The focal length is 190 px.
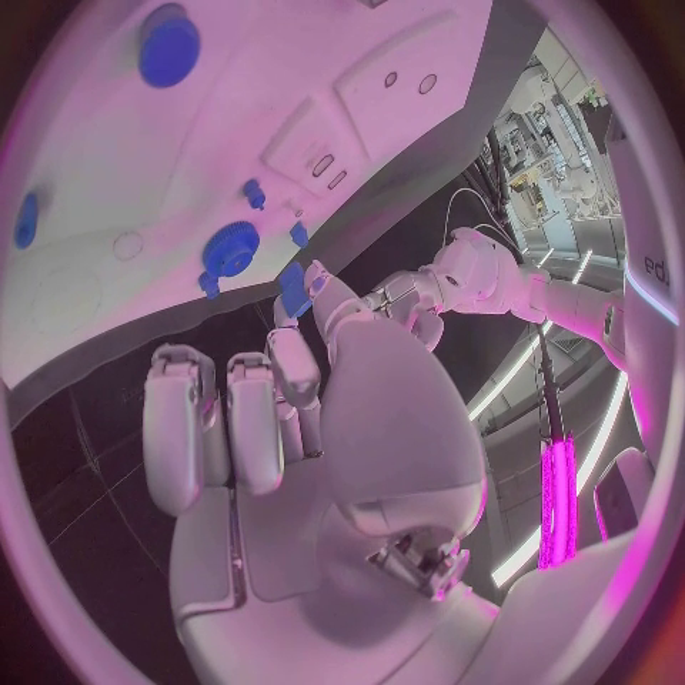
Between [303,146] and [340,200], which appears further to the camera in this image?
[340,200]

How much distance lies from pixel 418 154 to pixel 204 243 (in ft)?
1.041

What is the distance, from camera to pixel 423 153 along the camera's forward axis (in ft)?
0.779

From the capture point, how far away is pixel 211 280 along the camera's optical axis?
177 mm

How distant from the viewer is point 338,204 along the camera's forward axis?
0.845 feet

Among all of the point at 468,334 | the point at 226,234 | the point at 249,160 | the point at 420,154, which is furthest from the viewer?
the point at 468,334

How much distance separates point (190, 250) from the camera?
0.441 feet

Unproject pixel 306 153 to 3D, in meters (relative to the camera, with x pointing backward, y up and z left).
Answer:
(-0.126, 0.122, 0.024)

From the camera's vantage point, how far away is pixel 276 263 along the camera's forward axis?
0.296 m

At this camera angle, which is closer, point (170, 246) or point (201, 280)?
point (170, 246)

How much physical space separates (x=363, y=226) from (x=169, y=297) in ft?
1.315

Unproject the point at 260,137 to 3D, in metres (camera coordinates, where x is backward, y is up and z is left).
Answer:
(-0.095, 0.110, 0.051)

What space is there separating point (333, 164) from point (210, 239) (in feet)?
0.425

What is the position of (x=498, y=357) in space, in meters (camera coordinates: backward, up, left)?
(-1.141, -0.093, -1.224)

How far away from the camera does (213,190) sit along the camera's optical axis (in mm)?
105

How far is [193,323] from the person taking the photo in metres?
0.252

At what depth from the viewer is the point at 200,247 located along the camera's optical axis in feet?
0.465

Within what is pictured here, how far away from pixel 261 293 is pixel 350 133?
0.983 ft

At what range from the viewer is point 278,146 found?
10.7 cm

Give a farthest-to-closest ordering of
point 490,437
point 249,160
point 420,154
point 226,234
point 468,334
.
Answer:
point 490,437, point 468,334, point 420,154, point 226,234, point 249,160

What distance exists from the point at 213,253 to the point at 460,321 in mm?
1256
